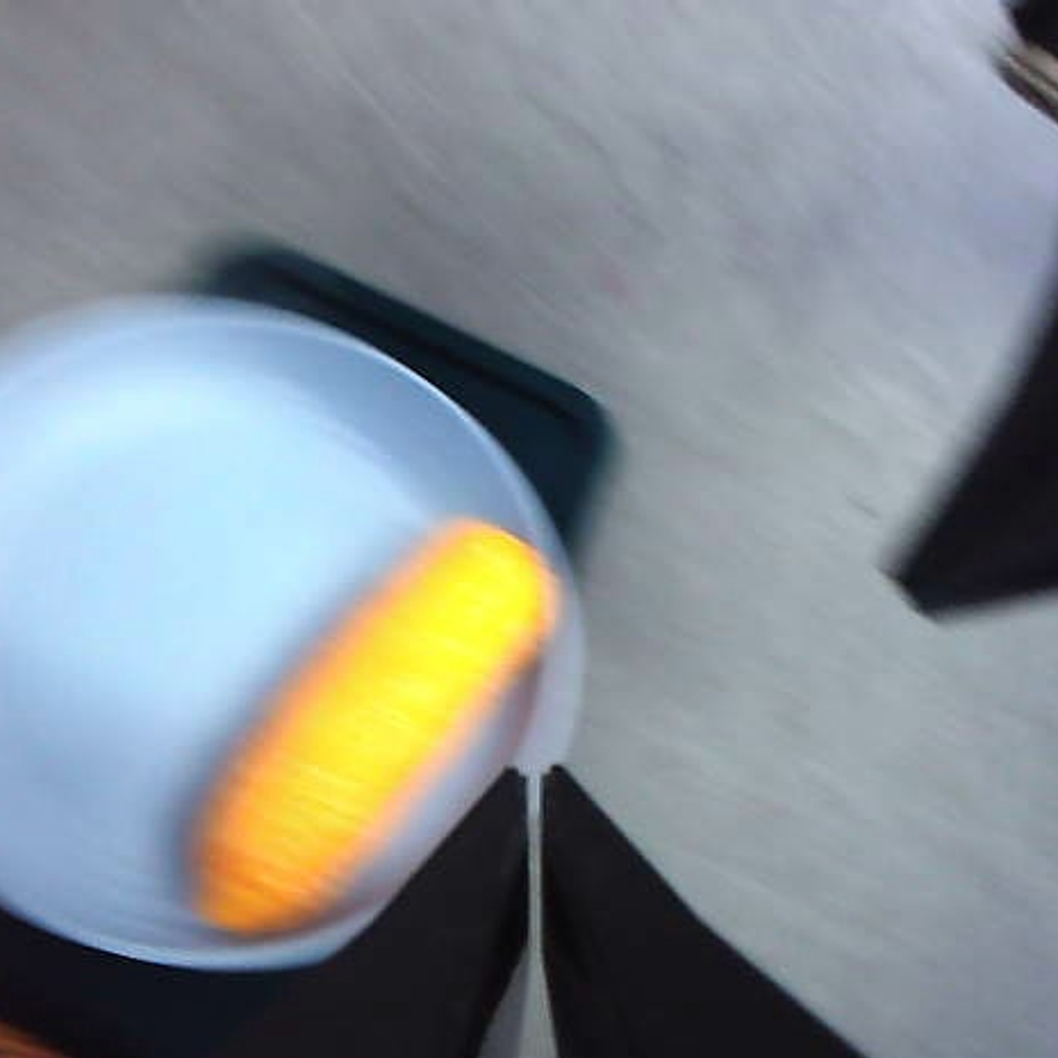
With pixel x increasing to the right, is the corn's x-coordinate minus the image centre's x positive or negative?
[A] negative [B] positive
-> A
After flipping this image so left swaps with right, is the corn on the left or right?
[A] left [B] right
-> B
